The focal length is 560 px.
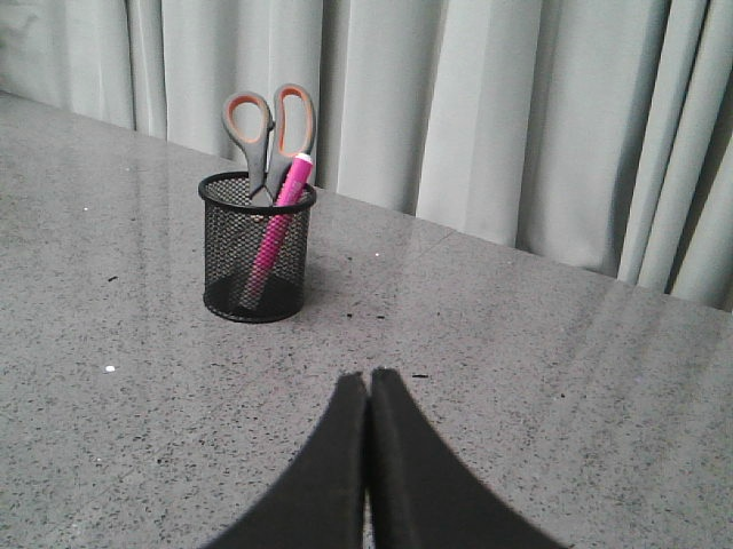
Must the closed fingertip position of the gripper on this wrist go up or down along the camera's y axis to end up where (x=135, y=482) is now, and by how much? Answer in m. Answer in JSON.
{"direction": "down", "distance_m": 0.080}

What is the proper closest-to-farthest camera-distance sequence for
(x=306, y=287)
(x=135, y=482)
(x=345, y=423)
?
(x=345, y=423) → (x=135, y=482) → (x=306, y=287)

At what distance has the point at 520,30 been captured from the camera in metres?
0.588

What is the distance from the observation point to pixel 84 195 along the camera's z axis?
630 millimetres

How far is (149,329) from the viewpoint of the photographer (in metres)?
0.411

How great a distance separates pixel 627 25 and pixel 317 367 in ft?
1.493

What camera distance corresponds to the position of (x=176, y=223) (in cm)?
59.3

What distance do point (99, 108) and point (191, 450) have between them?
31.45 inches

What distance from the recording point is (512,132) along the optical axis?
24.74 inches

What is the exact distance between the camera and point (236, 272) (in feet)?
1.424

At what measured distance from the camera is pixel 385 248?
604 mm

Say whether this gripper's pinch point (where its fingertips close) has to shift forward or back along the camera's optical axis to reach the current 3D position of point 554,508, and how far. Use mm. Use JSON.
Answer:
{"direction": "forward", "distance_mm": 189}

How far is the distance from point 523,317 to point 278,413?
25.3 centimetres

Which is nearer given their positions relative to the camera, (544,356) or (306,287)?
(544,356)

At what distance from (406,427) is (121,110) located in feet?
3.103

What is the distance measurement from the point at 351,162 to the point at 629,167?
32.9 centimetres

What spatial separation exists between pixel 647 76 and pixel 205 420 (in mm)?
524

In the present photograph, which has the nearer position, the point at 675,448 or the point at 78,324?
the point at 675,448

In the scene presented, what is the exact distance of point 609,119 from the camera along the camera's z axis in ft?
1.959

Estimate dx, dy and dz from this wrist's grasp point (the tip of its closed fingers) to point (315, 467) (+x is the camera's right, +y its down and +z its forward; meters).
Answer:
(-0.008, -0.003, -0.039)

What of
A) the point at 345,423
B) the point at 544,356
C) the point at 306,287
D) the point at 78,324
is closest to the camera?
the point at 345,423

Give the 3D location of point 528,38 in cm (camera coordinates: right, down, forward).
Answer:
(16.6, -23.6, 59.4)

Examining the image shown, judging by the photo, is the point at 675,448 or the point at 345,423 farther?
the point at 675,448

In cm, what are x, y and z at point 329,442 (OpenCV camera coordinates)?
(-0.6, 2.7, 8.5)

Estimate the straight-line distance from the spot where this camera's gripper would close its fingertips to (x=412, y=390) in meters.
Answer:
0.276

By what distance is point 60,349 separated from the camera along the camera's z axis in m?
0.376

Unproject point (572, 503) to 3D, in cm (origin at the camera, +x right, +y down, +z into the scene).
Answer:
(11.1, 13.3, 31.1)
